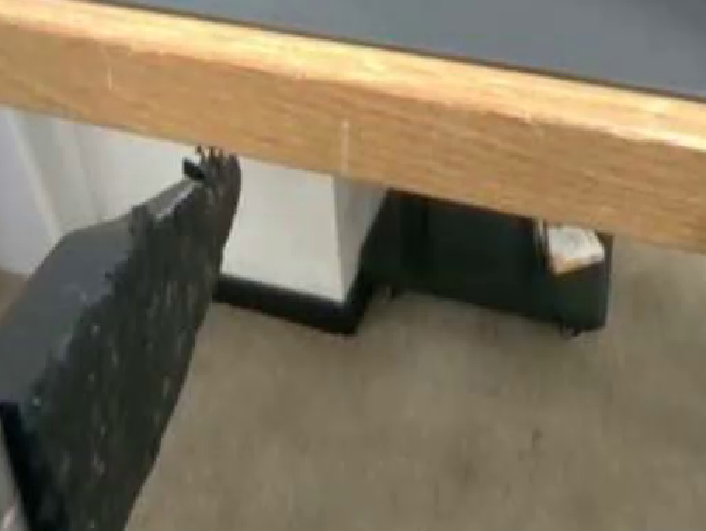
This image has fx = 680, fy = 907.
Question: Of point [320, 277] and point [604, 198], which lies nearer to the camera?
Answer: point [604, 198]

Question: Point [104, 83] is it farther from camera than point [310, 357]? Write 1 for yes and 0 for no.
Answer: 0

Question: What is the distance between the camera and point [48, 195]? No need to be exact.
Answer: approx. 124cm

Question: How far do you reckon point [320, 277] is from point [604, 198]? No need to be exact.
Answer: approx. 107cm

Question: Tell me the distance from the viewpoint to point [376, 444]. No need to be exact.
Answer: approx. 109cm

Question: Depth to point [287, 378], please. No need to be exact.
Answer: approx. 119cm

